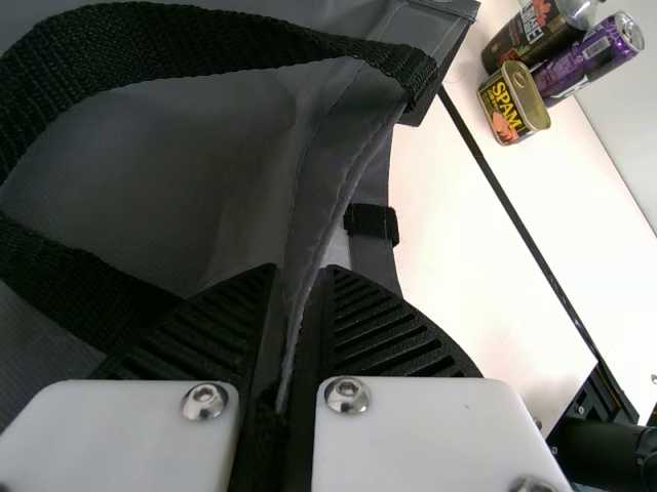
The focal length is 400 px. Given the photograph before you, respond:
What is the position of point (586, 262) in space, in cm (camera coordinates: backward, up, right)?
(-52.8, -3.1, 34.4)

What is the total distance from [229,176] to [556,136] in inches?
20.86

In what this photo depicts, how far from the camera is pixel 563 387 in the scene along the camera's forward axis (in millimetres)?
448

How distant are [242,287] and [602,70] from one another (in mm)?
493

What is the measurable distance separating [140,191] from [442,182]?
0.31m

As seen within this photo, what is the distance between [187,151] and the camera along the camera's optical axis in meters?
0.21

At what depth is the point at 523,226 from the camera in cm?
47.8

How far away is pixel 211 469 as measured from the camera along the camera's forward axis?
59mm

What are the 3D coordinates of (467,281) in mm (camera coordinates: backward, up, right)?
(-408, -42, 142)

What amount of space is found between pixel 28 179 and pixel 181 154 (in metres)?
0.07

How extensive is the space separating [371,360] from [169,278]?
13.9 centimetres

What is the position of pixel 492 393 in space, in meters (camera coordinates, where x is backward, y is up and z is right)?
(-0.071, -0.028, 0.029)

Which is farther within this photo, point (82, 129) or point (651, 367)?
point (651, 367)

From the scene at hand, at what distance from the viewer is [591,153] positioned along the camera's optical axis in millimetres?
608

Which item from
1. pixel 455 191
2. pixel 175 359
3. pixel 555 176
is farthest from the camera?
pixel 555 176

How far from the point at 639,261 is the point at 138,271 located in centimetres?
69.6

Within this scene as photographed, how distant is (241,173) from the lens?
22.0 cm

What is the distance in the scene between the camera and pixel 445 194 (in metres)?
0.42

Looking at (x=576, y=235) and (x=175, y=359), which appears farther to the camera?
(x=576, y=235)

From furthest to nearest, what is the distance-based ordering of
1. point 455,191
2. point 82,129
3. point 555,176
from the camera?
point 555,176 > point 455,191 > point 82,129

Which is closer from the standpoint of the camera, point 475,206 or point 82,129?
point 82,129

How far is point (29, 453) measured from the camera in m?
0.06

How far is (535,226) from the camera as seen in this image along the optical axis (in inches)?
19.31
